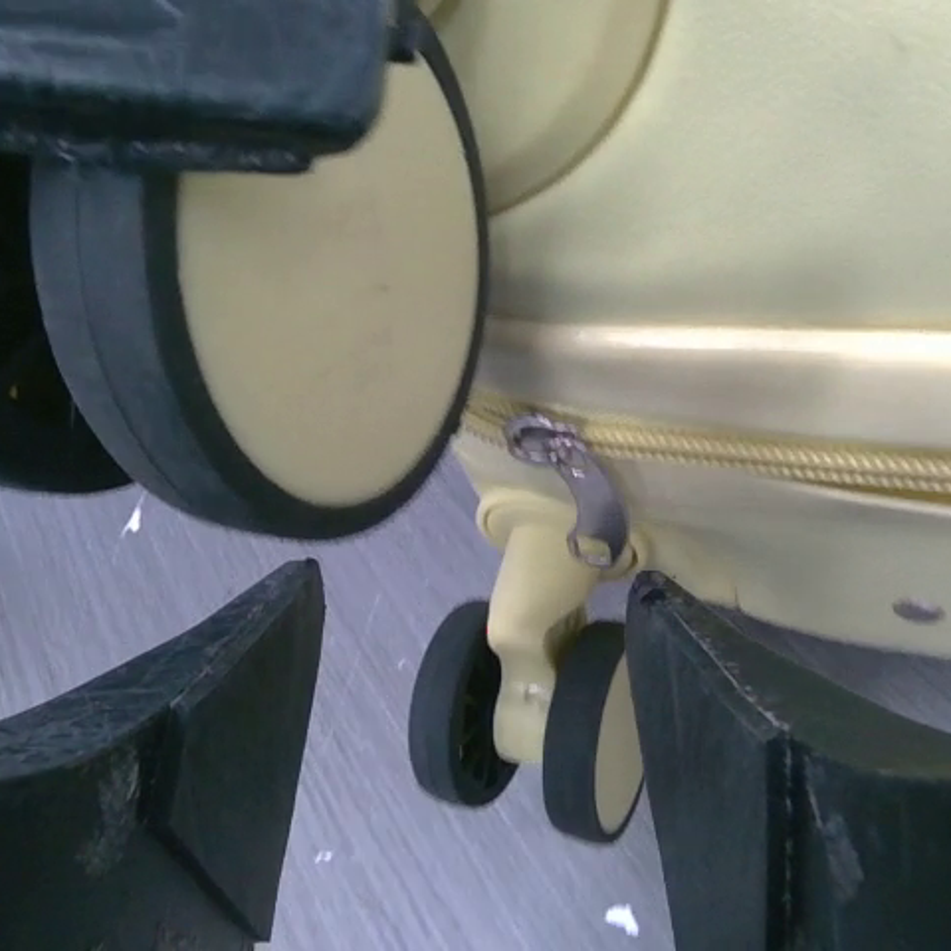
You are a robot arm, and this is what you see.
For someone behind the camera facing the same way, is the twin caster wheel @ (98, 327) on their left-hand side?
yes
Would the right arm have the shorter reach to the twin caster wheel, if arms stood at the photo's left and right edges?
no
